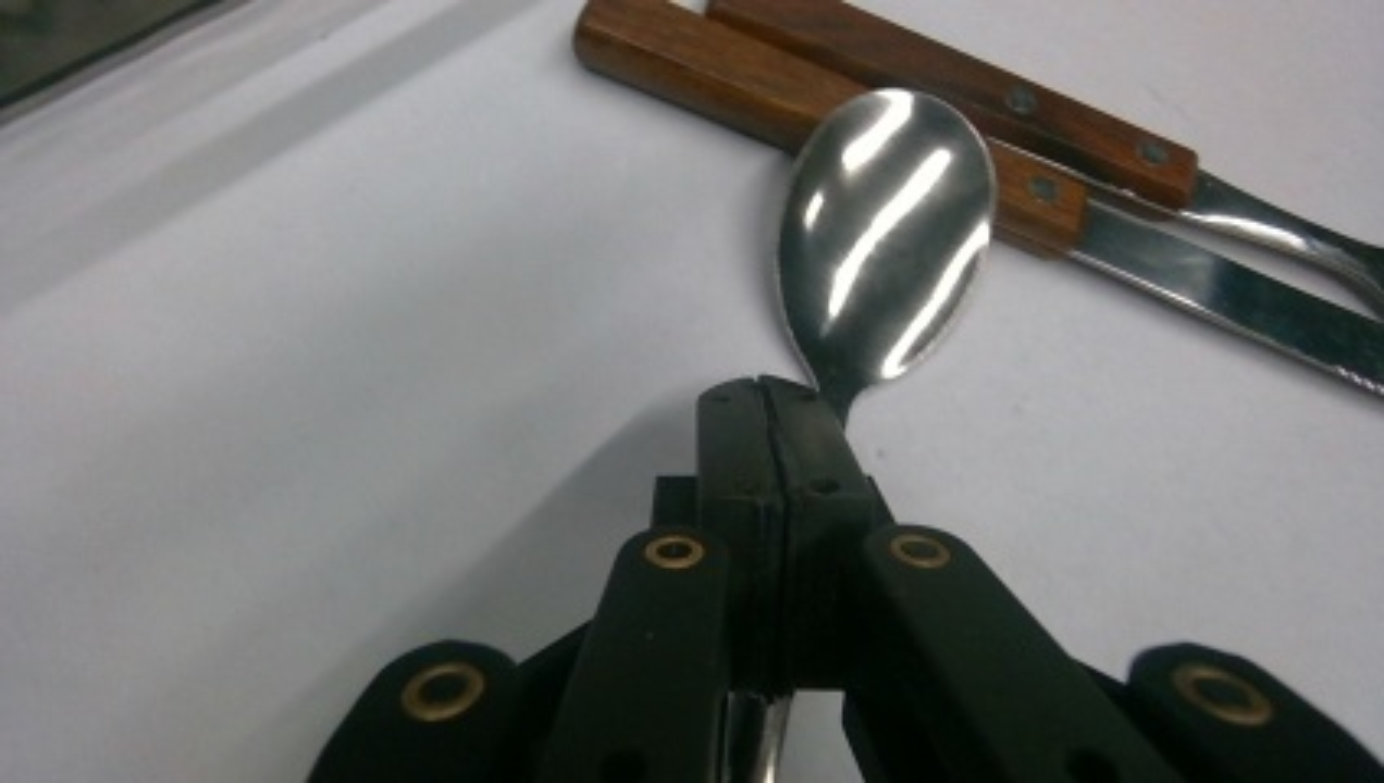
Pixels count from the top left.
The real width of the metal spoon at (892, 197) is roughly 3.3 cm.
